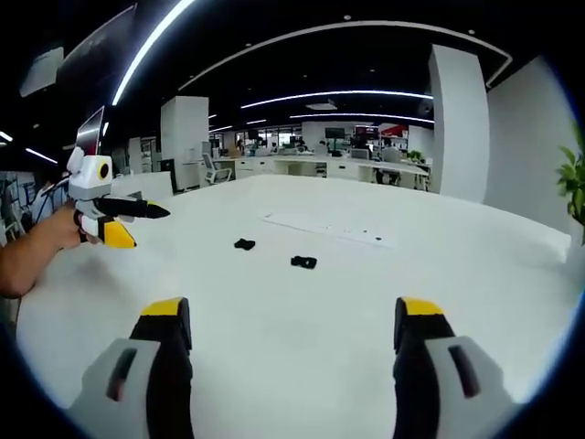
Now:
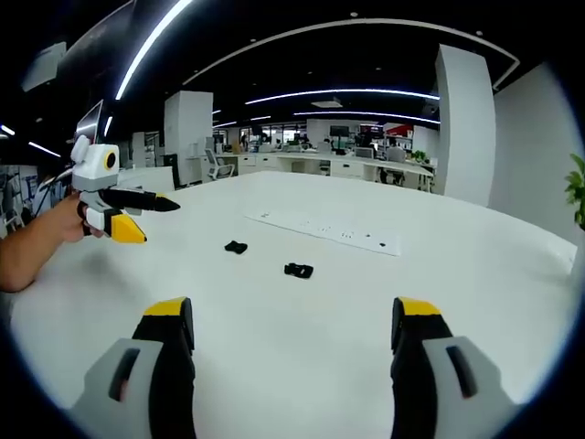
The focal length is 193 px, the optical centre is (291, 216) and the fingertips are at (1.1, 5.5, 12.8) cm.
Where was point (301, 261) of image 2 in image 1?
[305, 254]
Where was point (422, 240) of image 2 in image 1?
[417, 234]
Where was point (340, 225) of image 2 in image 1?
[340, 223]
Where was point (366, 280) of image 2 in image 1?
[366, 270]
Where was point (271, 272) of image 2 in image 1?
[279, 265]
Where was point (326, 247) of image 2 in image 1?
[329, 242]
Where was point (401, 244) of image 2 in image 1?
[398, 238]
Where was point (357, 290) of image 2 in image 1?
[358, 279]
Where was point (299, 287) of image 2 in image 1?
[303, 280]
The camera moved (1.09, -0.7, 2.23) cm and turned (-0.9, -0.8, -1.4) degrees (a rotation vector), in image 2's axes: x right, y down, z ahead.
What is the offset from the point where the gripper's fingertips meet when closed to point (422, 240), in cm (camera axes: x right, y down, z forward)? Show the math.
In image 1: (417, 234)
Lens distortion: too large to triangulate
Estimated depth ≈ 28.1 cm
Right of the camera ≈ 23.2 cm
Down from the camera ≈ 4.1 cm
Offset = (right, down, depth) − fingertips = (23.2, 4.1, 28.1) − (1.1, 5.5, 12.8) = (22.1, -1.4, 15.3) cm
Would the fingertips close on that exact spot? no
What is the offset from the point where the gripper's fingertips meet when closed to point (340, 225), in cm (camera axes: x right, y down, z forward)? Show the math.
In image 1: (340, 223)
Lens distortion: small
Corrected for the turn = (340, 223) rotated by (0.9, 0.8, 1.4) degrees = (343, 221)
Parallax in y = 221 − 225 = -4 px, too small to triangulate
Estimated depth ≈ 34.6 cm
Right of the camera ≈ 9.0 cm
Down from the camera ≈ 1.6 cm
Offset = (right, down, depth) − fingertips = (9.0, 1.6, 34.6) − (1.1, 5.5, 12.8) = (7.9, -3.9, 21.8) cm
Would the fingertips close on that exact spot? no
